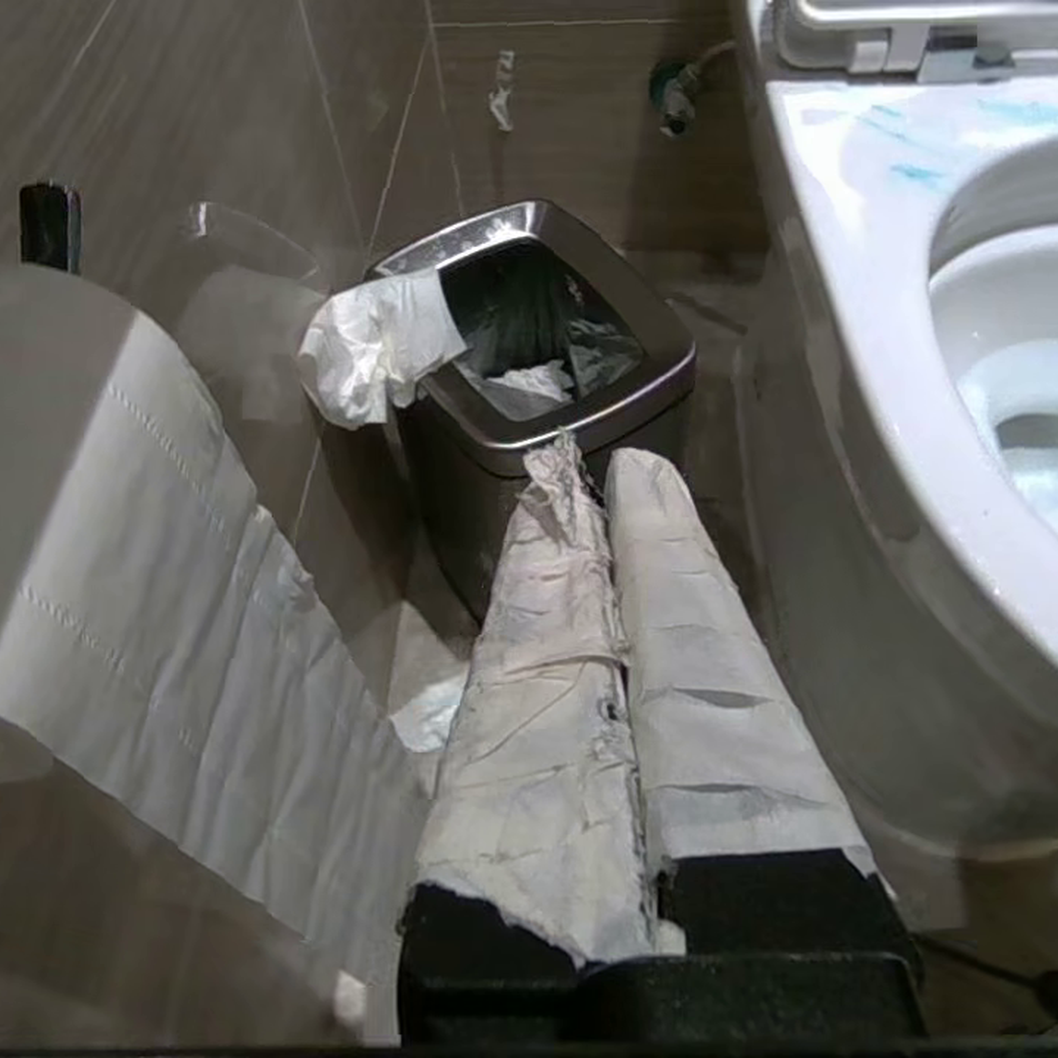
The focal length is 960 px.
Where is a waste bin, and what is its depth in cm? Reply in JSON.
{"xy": [575, 365], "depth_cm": 76.4}
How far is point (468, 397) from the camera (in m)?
0.631
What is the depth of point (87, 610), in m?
0.197
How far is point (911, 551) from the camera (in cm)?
43.3
